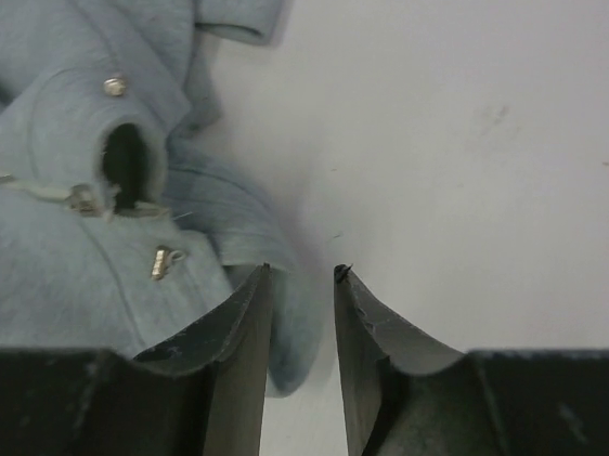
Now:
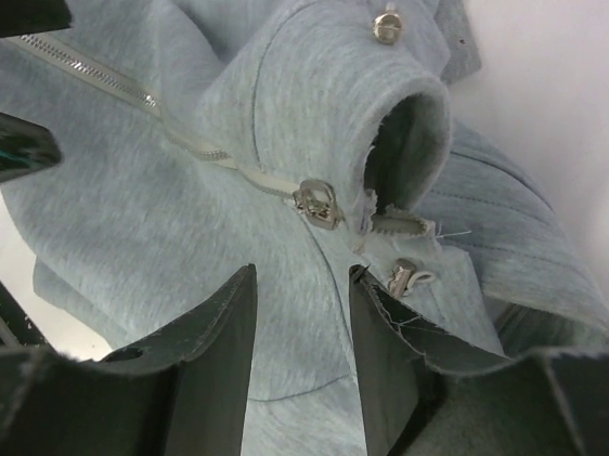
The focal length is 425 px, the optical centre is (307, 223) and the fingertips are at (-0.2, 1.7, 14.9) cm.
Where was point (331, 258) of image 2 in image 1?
[110, 253]
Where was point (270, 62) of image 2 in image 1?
[40, 105]
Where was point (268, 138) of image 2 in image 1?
[43, 158]
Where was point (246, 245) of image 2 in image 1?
[36, 256]
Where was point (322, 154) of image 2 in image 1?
[80, 164]
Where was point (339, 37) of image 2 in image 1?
[85, 91]
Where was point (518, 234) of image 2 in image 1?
[239, 221]
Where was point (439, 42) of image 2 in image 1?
[178, 98]
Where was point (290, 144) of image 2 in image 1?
[59, 160]
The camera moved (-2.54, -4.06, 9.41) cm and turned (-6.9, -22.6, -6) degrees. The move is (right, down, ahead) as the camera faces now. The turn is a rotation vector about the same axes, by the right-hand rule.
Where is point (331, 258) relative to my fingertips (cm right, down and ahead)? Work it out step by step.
Match in image 1: (110, 253)
Lens distortion: small
Corrected for the turn = (110, 253) rotated by (6.9, 22.6, 6) degrees = (291, 190)
Shift in y = 190 - 258 = -68 px
Pixels from centre = 190 - 223 = -33 px
Depth = (focal length * move down - pixels from centre * move ahead) / shift = (425 * (-4.06) - (-33) * 9.41) / (-68) = (-1725.5 - (-310.53)) / (-68) = -1414.97 / (-68) = 20.8 cm
Right of the camera = (x - centre x) * depth / focal length = (331 - 307) * 20.8 / 425 = 1.2 cm
Down from the camera = (y - centre y) * depth / focal length = (258 - 223) * 20.8 / 425 = 1.7 cm
From the fingertips = (right, down, depth) - fingertips = (1.2, 1.7, 20.8) - (-0.2, 1.7, 14.9) = (1.4, 0.0, 5.9) cm
Would closing now pinch that exact spot? no
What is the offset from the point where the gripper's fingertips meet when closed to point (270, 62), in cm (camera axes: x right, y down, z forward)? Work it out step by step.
Match in image 1: (40, 105)
Lens distortion: too large to triangulate
Depth by eye: about 14.6 cm
Right of the camera = (x - centre x) * depth / focal length = (270 - 307) * 14.6 / 425 = -1.3 cm
Down from the camera = (y - centre y) * depth / focal length = (62 - 223) * 14.6 / 425 = -5.5 cm
From the fingertips = (right, down, depth) - fingertips = (-1.3, -5.5, 14.6) - (-0.2, 1.7, 14.9) = (-1.1, -7.2, -0.3) cm
Would closing now pinch that exact spot? no
